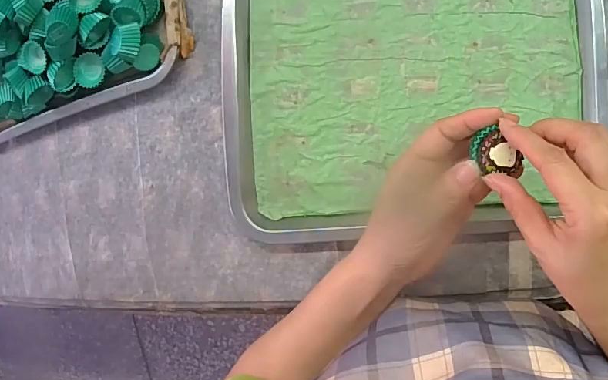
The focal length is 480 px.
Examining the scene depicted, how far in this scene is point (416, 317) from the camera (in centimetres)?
31.1

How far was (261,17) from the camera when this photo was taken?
0.39 meters

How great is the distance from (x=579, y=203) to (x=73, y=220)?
0.47 meters

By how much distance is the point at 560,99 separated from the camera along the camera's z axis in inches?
13.42

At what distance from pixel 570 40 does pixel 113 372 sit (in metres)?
1.53

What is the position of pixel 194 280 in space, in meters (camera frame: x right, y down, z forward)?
(-0.107, 0.083, 0.438)

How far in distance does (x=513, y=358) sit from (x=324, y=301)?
0.474 ft

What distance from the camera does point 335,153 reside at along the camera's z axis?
39.0 centimetres

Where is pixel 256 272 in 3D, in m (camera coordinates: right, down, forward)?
(-0.044, 0.073, 0.421)

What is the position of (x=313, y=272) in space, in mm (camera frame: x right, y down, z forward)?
(8, 71, 409)

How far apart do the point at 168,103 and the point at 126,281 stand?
0.18 m

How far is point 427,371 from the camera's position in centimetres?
26.7

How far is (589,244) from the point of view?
208 millimetres

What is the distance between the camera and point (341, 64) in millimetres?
383

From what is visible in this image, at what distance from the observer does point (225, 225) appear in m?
0.42

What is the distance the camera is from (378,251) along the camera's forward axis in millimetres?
305
